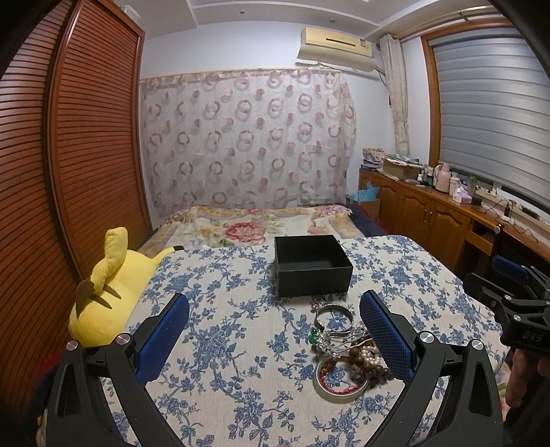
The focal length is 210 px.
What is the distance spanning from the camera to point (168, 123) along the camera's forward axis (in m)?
1.769

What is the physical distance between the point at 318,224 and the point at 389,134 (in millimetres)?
1735

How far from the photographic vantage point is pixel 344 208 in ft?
5.190

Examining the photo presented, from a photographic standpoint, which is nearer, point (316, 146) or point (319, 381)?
point (319, 381)

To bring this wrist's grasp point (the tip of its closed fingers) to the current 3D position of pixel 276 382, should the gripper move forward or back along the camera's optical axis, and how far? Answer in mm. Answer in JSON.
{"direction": "forward", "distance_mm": 80}

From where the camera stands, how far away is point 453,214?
41.22 inches

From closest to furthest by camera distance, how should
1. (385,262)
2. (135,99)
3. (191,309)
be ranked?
1. (191,309)
2. (385,262)
3. (135,99)

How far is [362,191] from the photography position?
6.265 feet

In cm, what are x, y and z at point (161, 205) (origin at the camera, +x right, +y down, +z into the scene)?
(-127.2, -32.1, 211.6)

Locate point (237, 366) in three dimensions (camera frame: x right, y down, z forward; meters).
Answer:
(-0.049, 0.170, 0.231)

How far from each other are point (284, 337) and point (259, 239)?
90.8 centimetres

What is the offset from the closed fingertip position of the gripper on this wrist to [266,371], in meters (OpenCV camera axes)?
(-0.011, 0.137, 0.095)

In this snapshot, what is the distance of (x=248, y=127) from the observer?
1936mm

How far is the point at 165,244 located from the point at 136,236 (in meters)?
0.272

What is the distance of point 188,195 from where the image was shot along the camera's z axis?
83.46 inches

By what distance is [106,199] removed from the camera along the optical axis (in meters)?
0.769

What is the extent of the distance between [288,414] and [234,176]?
2.154 metres

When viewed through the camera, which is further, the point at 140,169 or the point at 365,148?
the point at 365,148

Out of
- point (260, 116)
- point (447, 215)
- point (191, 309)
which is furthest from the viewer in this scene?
point (260, 116)

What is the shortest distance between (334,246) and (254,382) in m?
0.312

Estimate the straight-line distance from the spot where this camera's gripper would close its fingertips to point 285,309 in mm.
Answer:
218

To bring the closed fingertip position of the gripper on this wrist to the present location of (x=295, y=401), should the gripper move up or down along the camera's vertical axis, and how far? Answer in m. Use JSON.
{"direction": "down", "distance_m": 0.156}

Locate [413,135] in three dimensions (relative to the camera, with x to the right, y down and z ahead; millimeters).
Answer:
(1477, -1050, 1720)

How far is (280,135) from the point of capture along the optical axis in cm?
201.5

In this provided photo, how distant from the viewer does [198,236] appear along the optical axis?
117.1 cm

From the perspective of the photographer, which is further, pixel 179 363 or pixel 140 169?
pixel 140 169

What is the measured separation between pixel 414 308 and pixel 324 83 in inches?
91.49
